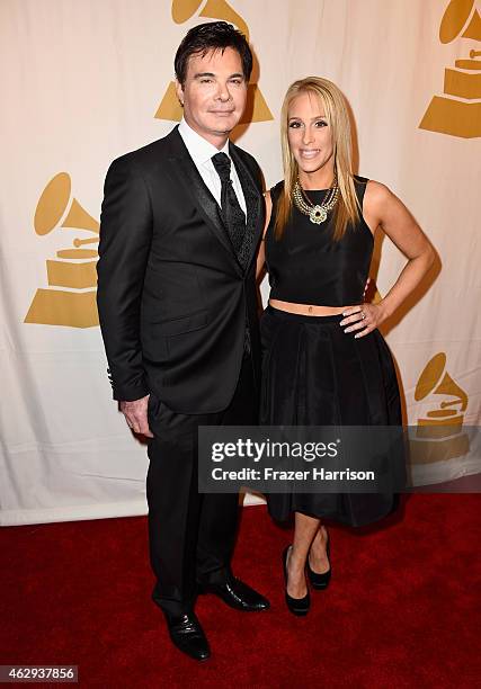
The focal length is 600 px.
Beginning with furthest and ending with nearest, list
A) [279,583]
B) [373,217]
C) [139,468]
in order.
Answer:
[139,468], [279,583], [373,217]

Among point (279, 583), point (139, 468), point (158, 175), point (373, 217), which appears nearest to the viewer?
point (158, 175)

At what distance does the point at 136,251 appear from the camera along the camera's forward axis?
174cm

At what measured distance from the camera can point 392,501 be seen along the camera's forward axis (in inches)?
86.8

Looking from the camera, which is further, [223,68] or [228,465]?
[228,465]

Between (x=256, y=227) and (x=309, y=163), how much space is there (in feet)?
0.95

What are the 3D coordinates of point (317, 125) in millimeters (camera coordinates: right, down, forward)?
(250, -716, 1948)

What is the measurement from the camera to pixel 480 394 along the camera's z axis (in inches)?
128

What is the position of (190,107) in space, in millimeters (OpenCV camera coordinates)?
(-148, -706, 1773)

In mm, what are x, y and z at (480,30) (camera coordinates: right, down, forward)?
(1060, -1385, 2631)

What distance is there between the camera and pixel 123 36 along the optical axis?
92.0 inches

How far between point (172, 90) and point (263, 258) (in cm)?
80

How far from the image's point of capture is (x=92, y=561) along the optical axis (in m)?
2.62

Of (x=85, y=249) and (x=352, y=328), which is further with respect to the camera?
(x=85, y=249)

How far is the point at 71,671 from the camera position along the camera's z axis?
206 centimetres

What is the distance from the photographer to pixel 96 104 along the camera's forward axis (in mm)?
2391

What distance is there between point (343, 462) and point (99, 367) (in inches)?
49.0

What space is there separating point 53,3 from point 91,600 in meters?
2.33

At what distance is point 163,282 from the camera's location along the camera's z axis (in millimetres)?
1830

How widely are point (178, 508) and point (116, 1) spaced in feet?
6.32

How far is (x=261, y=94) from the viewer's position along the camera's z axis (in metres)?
2.51

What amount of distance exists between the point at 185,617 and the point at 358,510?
746 mm

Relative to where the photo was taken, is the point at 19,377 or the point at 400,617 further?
the point at 19,377
